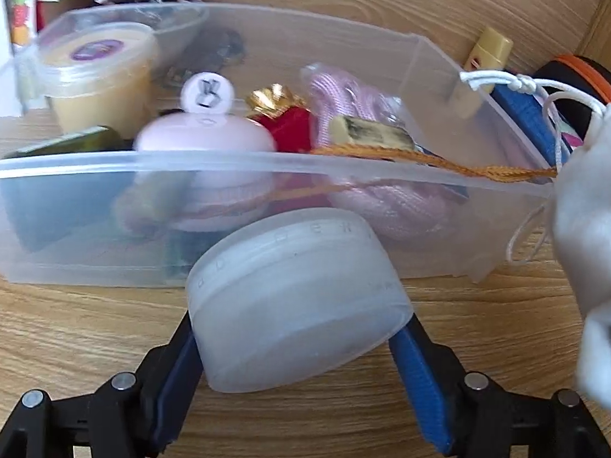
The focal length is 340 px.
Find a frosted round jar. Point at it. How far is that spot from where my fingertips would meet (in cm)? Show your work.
Where the fingertips would meet: at (300, 316), depth ≈ 13.1 cm
Frosted round jar: at (300, 293), depth ≈ 7.9 cm
Ahead = object depth − fingertip depth = 7.9 − 13.1 = -5.2 cm
Right of the fingertips ≈ 0.0 cm
Down from the fingertips ≈ -1.9 cm
Distance = √(ahead² + right² + down²) = √((-5.2)² + 0.0² + (-1.9)²) = 5.5 cm
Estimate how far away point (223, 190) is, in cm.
8.8
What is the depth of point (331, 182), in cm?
9.2
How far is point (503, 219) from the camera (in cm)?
12.5
